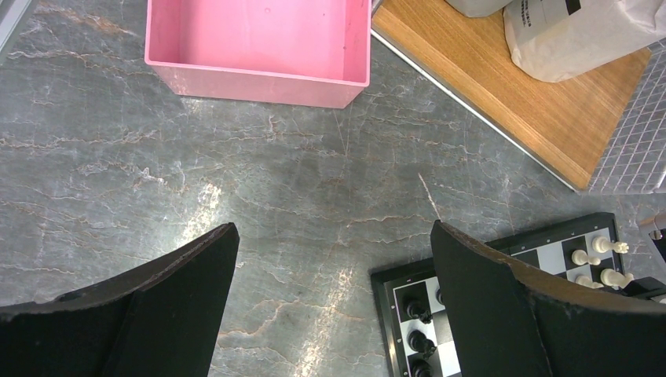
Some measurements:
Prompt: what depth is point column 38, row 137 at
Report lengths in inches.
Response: approximately 10.3 inches

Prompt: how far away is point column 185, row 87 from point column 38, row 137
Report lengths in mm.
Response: approximately 122 millimeters

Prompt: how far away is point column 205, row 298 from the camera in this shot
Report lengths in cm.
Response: approximately 11.1 centimeters

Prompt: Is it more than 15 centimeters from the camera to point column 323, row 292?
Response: yes

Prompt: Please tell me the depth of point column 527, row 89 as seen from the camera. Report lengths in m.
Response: approximately 0.351 meters

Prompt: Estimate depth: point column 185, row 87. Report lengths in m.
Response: approximately 0.261 meters

